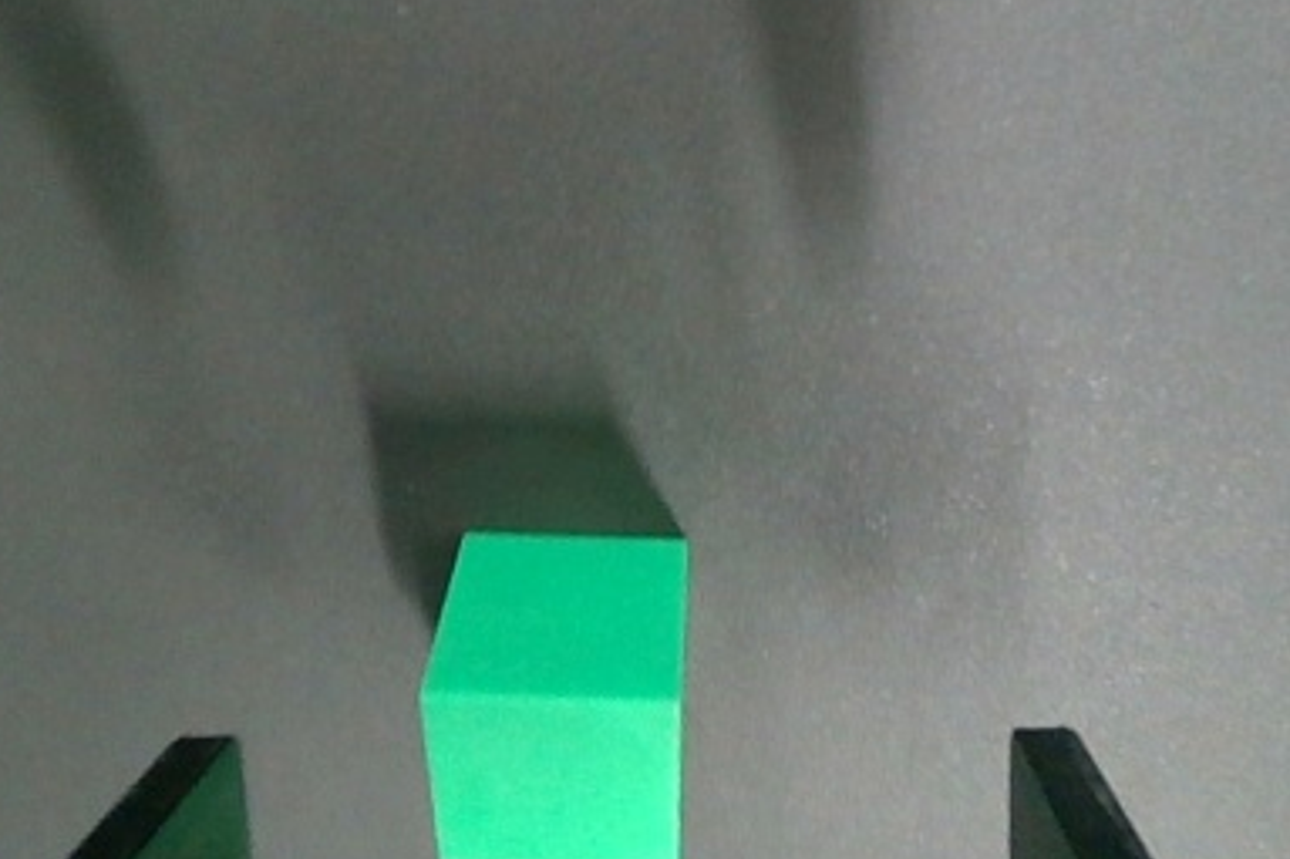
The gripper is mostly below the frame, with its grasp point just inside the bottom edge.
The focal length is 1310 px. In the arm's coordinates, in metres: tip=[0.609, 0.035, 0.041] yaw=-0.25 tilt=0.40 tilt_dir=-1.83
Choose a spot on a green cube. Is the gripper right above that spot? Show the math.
Green cube: pixel (560, 709)
Going straight down, the gripper lands at: (637, 746)
Gap right in the image ≈ -0.010 m
Gap up in the image ≈ 0.006 m
Image right, in the arm's axes = (cos(yaw), sin(yaw)) = (cos(-0.25), sin(-0.25)) = (0.969, -0.247)
Image up, in the arm's axes = (-sin(yaw), cos(yaw)) = (0.247, 0.969)
Move = gap right × image right + gap up × image up = -0.010 × (0.969, -0.247) + 0.006 × (0.247, 0.969) = (-0.008, 0.008) m
Target = tip + move = (0.609, 0.035) + (-0.008, 0.008) = (0.601, 0.043) m
Length of the move = √((-0.008)² + 0.008²) = 0.011 m
Lined up (within 0.02 m)? 0.011 < 0.02, so yes
